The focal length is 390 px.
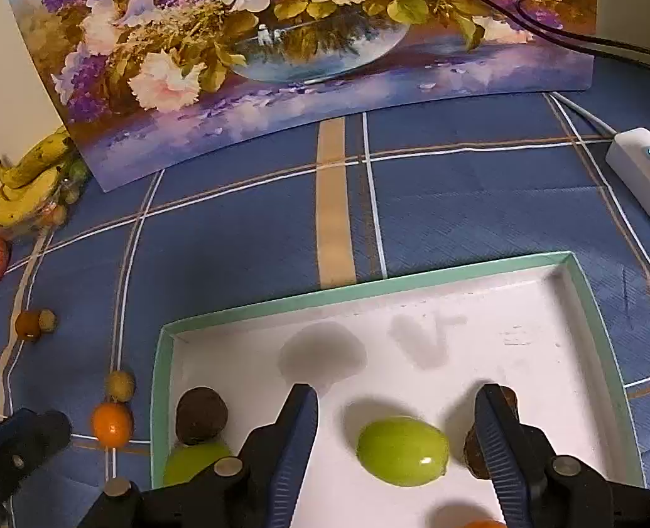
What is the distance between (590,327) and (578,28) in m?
0.30

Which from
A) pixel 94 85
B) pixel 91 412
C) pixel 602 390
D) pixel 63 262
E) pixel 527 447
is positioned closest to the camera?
pixel 527 447

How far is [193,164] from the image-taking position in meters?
0.40

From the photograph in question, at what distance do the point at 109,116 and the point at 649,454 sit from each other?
0.57 m

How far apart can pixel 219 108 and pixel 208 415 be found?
0.29 metres

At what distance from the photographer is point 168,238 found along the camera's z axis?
34.7 cm

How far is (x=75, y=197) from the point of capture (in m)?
0.45

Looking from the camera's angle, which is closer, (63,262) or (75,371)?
(75,371)

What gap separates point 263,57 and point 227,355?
0.27 m

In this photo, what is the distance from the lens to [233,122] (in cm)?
37.7

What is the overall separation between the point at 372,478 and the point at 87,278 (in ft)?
1.14

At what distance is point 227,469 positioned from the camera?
72mm

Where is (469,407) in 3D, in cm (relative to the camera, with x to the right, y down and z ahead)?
(8.4, 8.6, 20.6)

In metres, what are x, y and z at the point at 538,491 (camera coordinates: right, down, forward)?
(0.041, 0.046, 0.059)

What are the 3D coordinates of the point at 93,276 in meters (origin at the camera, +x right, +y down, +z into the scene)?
(-0.250, 0.008, 0.360)

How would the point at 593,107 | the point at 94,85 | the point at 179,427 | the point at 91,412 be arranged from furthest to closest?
the point at 94,85 → the point at 593,107 → the point at 91,412 → the point at 179,427

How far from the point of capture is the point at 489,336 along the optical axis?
224 millimetres

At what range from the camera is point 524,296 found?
0.23 m

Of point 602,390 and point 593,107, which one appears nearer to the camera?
point 602,390

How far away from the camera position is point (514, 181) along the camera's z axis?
278 millimetres

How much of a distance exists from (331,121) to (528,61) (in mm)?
209

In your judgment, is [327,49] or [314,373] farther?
[327,49]

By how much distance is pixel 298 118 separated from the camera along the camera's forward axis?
1.231ft
